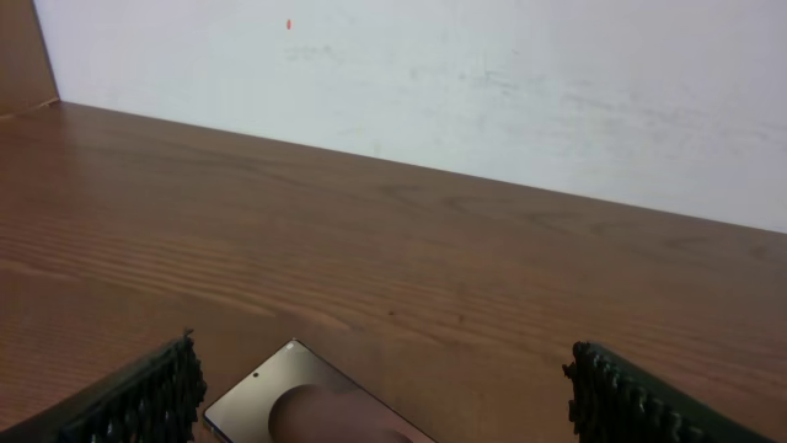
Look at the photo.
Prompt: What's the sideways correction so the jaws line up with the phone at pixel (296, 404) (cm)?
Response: left by 6.2

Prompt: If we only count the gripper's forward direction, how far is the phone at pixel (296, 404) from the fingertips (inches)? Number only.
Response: 4.1

